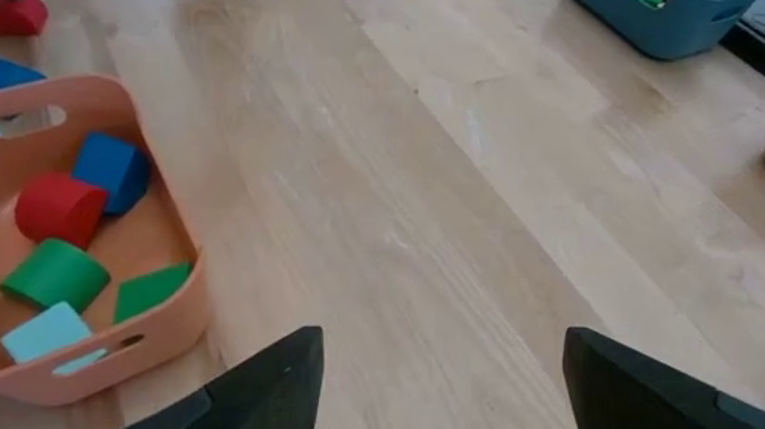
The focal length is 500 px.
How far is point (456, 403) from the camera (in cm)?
23.7
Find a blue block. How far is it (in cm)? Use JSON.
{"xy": [112, 166], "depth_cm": 26.3}
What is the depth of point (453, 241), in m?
0.292
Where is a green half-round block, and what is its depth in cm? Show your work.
Position in the image: (59, 276)
Edges: (28, 259), (86, 306)
Span in the image = sqrt((86 - 28)^2 + (306 - 259)^2) = 75 px
Actual span ≈ 3.4 cm
Depth = focal length * actual span / span in the image = 500 * 3.4 / 75 = 22.7 cm
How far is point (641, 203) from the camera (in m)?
0.325
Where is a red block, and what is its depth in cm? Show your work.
Position in the image: (62, 203)
Edges: (48, 236), (70, 177)
Span in the image = sqrt((70 - 48)^2 + (236 - 177)^2) = 63 px
Actual span ≈ 3.1 cm
Depth = focal length * actual span / span in the image = 500 * 3.1 / 63 = 24.6 cm
